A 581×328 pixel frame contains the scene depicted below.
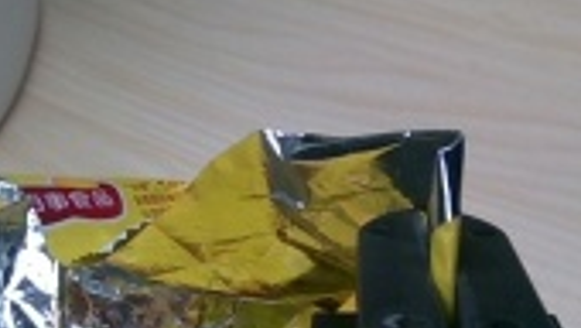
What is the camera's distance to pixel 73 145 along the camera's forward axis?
0.34m

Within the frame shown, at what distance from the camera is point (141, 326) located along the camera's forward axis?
0.13 m

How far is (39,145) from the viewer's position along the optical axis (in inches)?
13.55

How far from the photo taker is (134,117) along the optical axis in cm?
34.5

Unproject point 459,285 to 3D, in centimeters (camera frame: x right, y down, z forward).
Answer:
(2.0, 1.5, 8.7)

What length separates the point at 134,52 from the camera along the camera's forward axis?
0.38 metres

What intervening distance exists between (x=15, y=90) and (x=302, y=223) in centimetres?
27.2

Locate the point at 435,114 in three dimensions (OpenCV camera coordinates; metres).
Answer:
(0.061, -0.020, 0.308)

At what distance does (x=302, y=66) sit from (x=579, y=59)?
0.12m

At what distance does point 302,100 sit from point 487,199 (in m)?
0.10

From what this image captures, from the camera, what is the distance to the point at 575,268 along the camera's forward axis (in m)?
0.25

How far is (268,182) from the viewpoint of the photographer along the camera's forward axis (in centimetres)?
14.1

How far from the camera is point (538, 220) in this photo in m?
0.26

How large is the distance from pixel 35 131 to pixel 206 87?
0.08 m

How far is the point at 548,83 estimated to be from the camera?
308 mm

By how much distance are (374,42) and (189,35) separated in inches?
3.69

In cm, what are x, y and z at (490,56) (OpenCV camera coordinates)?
(8.9, -4.7, 32.5)

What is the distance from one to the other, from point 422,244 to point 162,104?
0.865 ft
